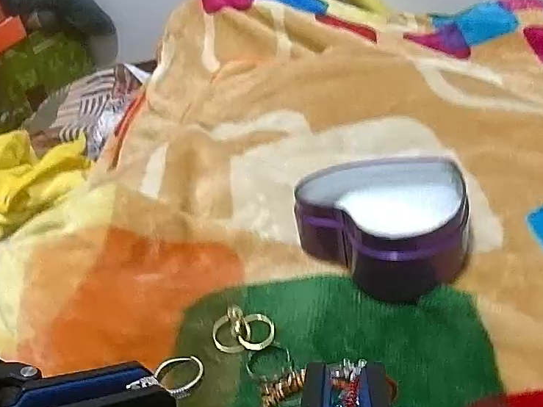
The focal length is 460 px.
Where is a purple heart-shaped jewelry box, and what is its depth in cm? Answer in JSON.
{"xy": [393, 220], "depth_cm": 22.2}
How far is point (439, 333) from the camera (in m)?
0.20
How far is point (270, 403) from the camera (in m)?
0.19
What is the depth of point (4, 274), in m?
0.24
